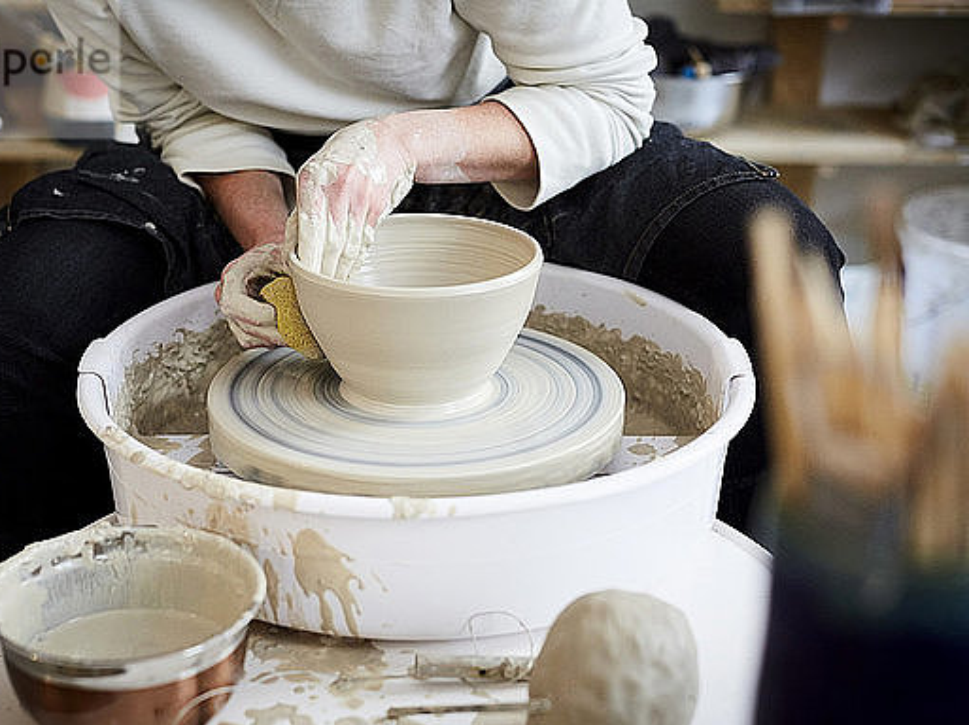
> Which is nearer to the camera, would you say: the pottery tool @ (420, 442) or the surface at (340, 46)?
The pottery tool @ (420, 442).
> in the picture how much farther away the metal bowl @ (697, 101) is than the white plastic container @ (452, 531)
1.68 meters.
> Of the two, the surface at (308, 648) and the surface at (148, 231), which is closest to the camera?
The surface at (308, 648).
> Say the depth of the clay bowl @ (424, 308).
1.33 meters.
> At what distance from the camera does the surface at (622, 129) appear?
1.62 meters.
